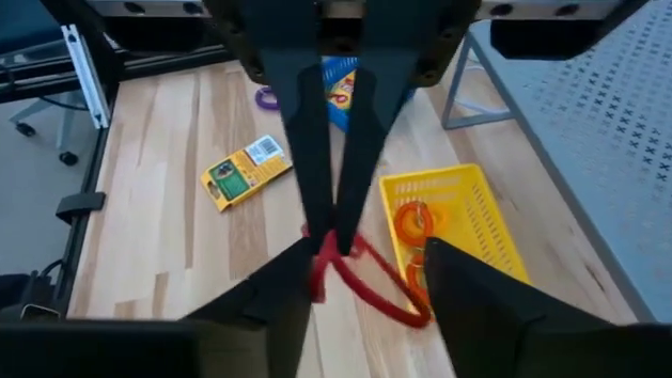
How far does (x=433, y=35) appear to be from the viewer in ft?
0.342

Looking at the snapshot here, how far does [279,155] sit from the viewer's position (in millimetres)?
477

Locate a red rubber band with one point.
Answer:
[368, 278]

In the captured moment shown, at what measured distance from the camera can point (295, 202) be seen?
1.464 feet

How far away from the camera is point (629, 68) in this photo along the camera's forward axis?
314mm

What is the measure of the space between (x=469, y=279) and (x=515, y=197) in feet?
1.307

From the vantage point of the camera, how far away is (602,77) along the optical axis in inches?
12.26

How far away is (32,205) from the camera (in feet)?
5.065

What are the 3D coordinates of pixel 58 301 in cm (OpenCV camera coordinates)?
(-31.8, 12.9, 39.2)

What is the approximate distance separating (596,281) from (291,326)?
16.16 inches

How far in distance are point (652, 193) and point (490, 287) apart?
261 millimetres

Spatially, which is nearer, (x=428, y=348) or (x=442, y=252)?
(x=442, y=252)

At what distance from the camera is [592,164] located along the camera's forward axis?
0.262m

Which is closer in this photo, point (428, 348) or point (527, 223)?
point (428, 348)

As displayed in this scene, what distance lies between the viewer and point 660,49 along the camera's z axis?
0.324m

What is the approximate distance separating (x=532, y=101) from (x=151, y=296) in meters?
0.442

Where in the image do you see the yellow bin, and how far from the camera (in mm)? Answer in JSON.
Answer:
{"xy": [464, 216], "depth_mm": 409}

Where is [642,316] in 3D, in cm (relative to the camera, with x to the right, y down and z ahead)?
(18.7, 7.8, 20.7)

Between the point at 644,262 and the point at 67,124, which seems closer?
the point at 644,262
